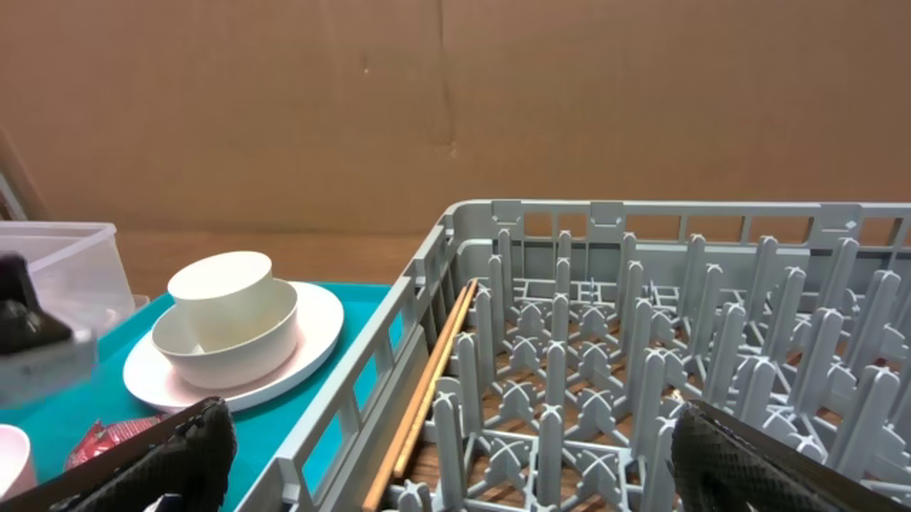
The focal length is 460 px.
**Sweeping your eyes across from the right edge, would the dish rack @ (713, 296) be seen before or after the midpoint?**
Before

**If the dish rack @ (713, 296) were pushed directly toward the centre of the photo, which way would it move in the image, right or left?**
Left

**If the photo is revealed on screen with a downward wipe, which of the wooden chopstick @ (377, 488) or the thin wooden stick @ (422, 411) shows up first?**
The thin wooden stick

